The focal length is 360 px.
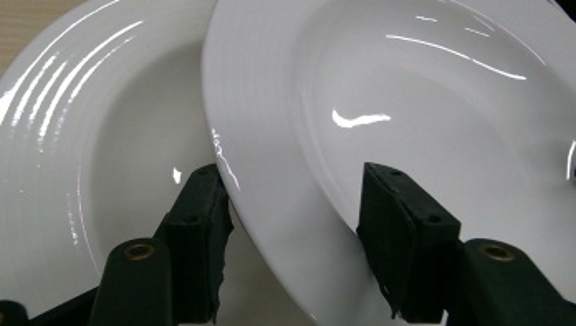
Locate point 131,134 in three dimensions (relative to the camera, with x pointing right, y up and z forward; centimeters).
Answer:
(-6.1, 1.1, 13.7)

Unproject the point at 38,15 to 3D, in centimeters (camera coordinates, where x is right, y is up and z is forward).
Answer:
(-12.5, 7.4, 17.5)

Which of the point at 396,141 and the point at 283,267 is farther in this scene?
the point at 396,141

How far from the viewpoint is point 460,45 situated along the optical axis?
0.189m

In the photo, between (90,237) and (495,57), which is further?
(495,57)

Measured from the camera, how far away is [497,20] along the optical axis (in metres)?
0.188

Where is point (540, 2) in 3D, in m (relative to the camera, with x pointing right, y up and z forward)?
(0.130, 0.083, 0.196)

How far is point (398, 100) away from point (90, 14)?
5.40 inches

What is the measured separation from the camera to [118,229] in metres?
0.118

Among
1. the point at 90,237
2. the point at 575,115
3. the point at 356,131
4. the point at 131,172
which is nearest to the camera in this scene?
the point at 90,237

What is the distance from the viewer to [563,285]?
151mm

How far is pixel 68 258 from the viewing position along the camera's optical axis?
0.098 metres

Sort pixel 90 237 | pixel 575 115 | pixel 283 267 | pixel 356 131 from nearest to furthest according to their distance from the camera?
pixel 283 267, pixel 90 237, pixel 356 131, pixel 575 115

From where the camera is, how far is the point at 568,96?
187 mm

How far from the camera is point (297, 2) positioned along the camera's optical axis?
136mm

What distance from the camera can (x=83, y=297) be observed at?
0.206ft

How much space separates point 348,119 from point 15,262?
0.432 ft

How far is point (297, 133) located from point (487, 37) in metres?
0.141

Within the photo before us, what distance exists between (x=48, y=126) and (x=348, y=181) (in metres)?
0.109

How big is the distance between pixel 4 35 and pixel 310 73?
0.476ft

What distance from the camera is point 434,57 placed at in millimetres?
188

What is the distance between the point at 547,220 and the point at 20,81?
22.0cm

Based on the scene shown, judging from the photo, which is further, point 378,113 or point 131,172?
point 378,113
